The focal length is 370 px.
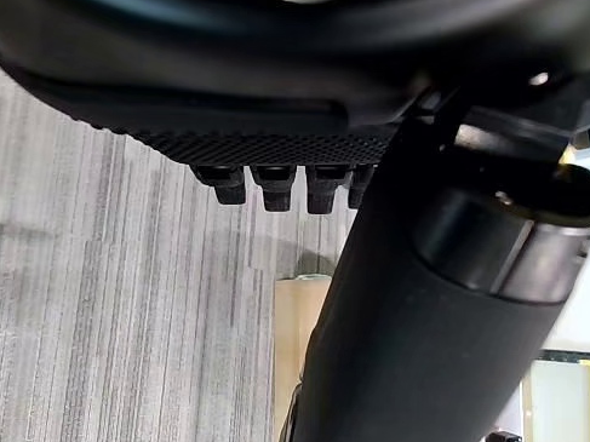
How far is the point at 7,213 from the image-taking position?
0.52 meters

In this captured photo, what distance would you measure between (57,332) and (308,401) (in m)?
0.60

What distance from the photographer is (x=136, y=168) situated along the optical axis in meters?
0.65

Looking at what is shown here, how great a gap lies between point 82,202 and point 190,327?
29.8cm

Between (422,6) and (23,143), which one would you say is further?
(23,143)

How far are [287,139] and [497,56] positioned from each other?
0.135 feet

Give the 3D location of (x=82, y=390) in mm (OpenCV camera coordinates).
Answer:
(-329, 264, 568)

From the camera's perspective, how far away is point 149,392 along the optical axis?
64.6 centimetres

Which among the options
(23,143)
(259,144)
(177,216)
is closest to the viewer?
(259,144)

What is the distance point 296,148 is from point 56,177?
0.60m

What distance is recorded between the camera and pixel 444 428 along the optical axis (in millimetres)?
66

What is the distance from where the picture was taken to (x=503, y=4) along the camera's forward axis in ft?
0.15

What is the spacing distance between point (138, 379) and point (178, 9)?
2.320 ft

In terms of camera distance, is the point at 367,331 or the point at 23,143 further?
the point at 23,143

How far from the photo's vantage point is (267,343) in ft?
2.82

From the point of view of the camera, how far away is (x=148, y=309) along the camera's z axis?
65.6 cm

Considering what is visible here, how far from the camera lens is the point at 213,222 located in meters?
0.77

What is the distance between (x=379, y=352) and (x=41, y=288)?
615 millimetres

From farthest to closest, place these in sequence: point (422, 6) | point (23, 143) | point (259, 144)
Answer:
point (23, 143) > point (259, 144) > point (422, 6)

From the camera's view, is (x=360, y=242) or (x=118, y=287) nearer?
(x=360, y=242)

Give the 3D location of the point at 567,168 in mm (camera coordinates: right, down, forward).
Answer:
(45, -9, 60)

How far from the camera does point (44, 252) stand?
54.3 centimetres

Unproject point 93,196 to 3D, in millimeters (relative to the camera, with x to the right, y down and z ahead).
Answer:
(-322, -38, 599)
